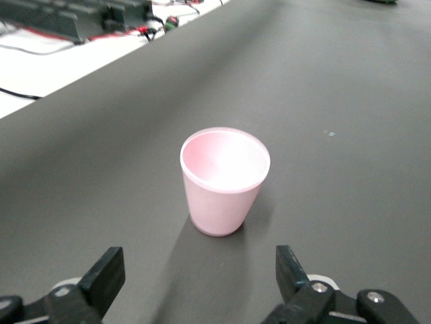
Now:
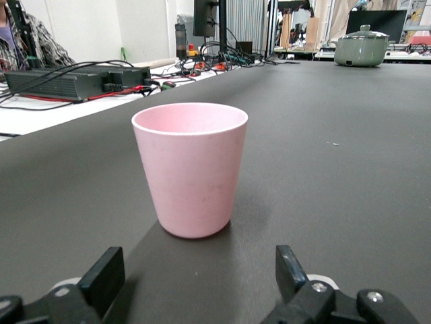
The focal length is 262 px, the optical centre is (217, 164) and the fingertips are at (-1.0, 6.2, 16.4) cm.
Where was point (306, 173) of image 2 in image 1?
[303, 170]
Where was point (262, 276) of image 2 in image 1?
[265, 272]
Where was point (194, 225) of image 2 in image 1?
[218, 223]
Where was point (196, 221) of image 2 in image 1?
[219, 219]
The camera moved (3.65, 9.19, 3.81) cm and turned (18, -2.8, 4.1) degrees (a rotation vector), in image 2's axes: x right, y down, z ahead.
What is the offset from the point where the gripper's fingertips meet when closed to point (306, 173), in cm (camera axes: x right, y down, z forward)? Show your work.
Same point in image 1: (303, 170)
Lens distortion: small
With the camera's turn undone = (303, 170) rotated by (-18, 2.8, -4.1) degrees = (326, 249)
Disparity in y = 249 - 173 = 76 px
Pixels from centre = 249 - 164 = 85 px
Depth = (focal length · move down - pixels from centre · move ahead) / disparity = (262 · 9.19 - 85 · 3.81) / 76 = (2407.78 - 323.85) / 76 = 2083.93 / 76 = 27.4 cm
Right of the camera = (x - centre x) · depth / focal length = (306 - 217) · 27.4 / 262 = 9.3 cm
Down from the camera = (y - centre y) · depth / focal length = (173 - 164) · 27.4 / 262 = 0.9 cm
From the fingertips = (right, down, depth) - fingertips = (9.3, 0.9, 27.4) - (-1.0, 6.2, 16.4) = (10.3, -5.3, 11.0) cm
Between the fingers? no
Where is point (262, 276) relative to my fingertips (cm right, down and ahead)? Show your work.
Same point in image 1: (265, 272)
Lens distortion: small
With the camera's turn undone = (265, 272) rotated by (-18, 2.8, -4.1) degrees = (303, 384)
Disparity in y = 384 - 276 = 108 px
Pixels from centre = 384 - 164 = 220 px
Depth = (focal length · move down - pixels from centre · move ahead) / disparity = (262 · 9.19 - 220 · 3.81) / 108 = (2407.78 - 838.2) / 108 = 1569.58 / 108 = 14.5 cm
Right of the camera = (x - centre x) · depth / focal length = (262 - 217) · 14.5 / 262 = 2.5 cm
Down from the camera = (y - centre y) · depth / focal length = (276 - 164) · 14.5 / 262 = 6.2 cm
From the fingertips = (right, down, depth) - fingertips = (2.5, 6.2, 14.5) - (-1.0, 6.2, 16.4) = (3.5, 0.0, -1.9) cm
Between the fingers? maybe
